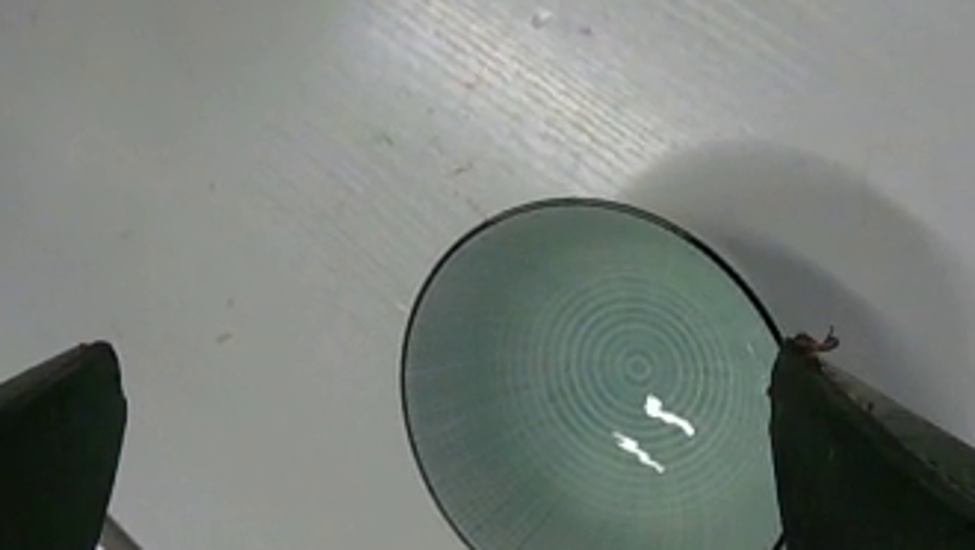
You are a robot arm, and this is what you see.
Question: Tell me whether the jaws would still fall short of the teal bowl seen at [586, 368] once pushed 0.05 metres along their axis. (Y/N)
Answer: Y

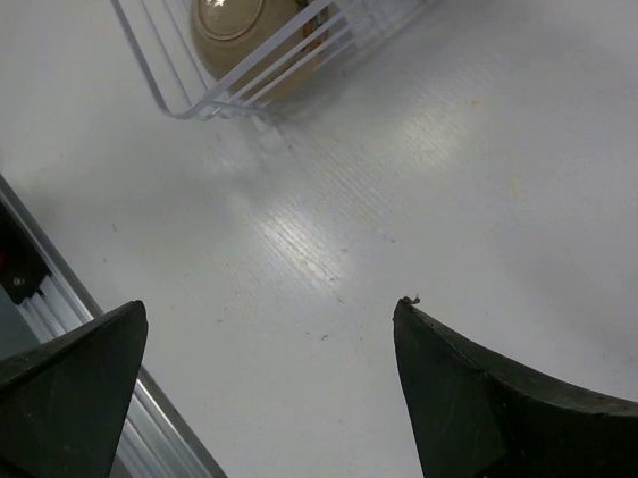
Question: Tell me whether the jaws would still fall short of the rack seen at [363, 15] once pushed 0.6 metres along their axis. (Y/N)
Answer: N

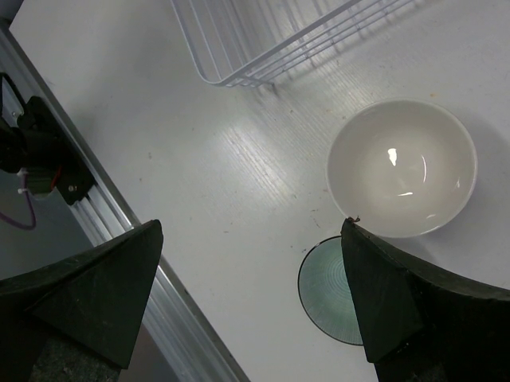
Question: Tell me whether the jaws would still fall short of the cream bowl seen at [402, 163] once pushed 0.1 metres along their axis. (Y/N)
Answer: Y

